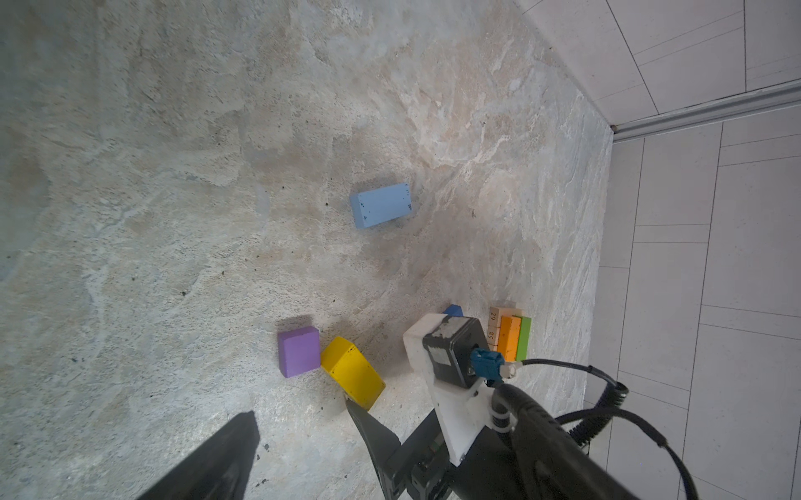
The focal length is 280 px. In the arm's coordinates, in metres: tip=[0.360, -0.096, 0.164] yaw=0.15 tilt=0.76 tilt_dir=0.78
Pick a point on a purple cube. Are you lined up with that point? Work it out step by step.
Purple cube: pixel (298, 342)
Where the gripper would land if lowered straight down: (259, 329)
Gap right in the image: about 0.024 m
Gap up in the image: about -0.011 m
Image right, in the arm's axes = (cos(yaw), sin(yaw)) = (cos(0.15), sin(0.15)) = (0.989, 0.149)
Image up, in the arm's axes = (-sin(yaw), cos(yaw)) = (-0.149, 0.989)
Move = gap right * image right + gap up * image up = 0.024 * (0.989, 0.149) + (-0.011) * (-0.149, 0.989) = (0.025, -0.007) m
New position = tip + move = (0.360, -0.096) + (0.025, -0.007) = (0.385, -0.103) m
Distance to move = sqrt(0.025^2 + (-0.007)^2) = 0.026 m
Lined up (within 0.02 m)? 0.026 >= 0.02, so no
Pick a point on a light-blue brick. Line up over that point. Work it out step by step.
Light-blue brick: pixel (379, 205)
Where the gripper would land if lowered straight down: (259, 329)
Gap right in the image: about 0.099 m
Gap up in the image: about 0.094 m
Image right, in the arm's axes = (cos(yaw), sin(yaw)) = (cos(0.15), sin(0.15)) = (0.989, 0.149)
Image up, in the arm's axes = (-sin(yaw), cos(yaw)) = (-0.149, 0.989)
Move = gap right * image right + gap up * image up = 0.099 * (0.989, 0.149) + 0.094 * (-0.149, 0.989) = (0.084, 0.108) m
New position = tip + move = (0.360, -0.096) + (0.084, 0.108) = (0.444, 0.012) m
Distance to move = sqrt(0.084^2 + 0.108^2) = 0.137 m
Lined up before moving (within 0.02 m)? 0.137 >= 0.02, so no
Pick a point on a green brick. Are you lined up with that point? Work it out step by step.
Green brick: pixel (524, 320)
Where the gripper would land if lowered straight down: (259, 329)
Gap right in the image: about 0.353 m
Gap up in the image: about -0.038 m (as if seen from straight overhead; perspective puts the point's pixel above the landing spot)
Image right, in the arm's axes = (cos(yaw), sin(yaw)) = (cos(0.15), sin(0.15)) = (0.989, 0.149)
Image up, in the arm's axes = (-sin(yaw), cos(yaw)) = (-0.149, 0.989)
Move = gap right * image right + gap up * image up = 0.353 * (0.989, 0.149) + (-0.038) * (-0.149, 0.989) = (0.355, 0.015) m
New position = tip + move = (0.360, -0.096) + (0.355, 0.015) = (0.715, -0.081) m
Distance to move = sqrt(0.355^2 + 0.015^2) = 0.355 m
Lined up (within 0.02 m)? 0.355 >= 0.02, so no
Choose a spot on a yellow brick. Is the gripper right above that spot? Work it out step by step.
Yellow brick: pixel (346, 363)
Where the gripper would land if lowered straight down: (259, 329)
Gap right in the image: about 0.058 m
Gap up in the image: about -0.030 m
Image right, in the arm's axes = (cos(yaw), sin(yaw)) = (cos(0.15), sin(0.15)) = (0.989, 0.149)
Image up, in the arm's axes = (-sin(yaw), cos(yaw)) = (-0.149, 0.989)
Move = gap right * image right + gap up * image up = 0.058 * (0.989, 0.149) + (-0.030) * (-0.149, 0.989) = (0.062, -0.021) m
New position = tip + move = (0.360, -0.096) + (0.062, -0.021) = (0.422, -0.117) m
Distance to move = sqrt(0.062^2 + (-0.021)^2) = 0.065 m
Lined up (within 0.02 m)? 0.065 >= 0.02, so no
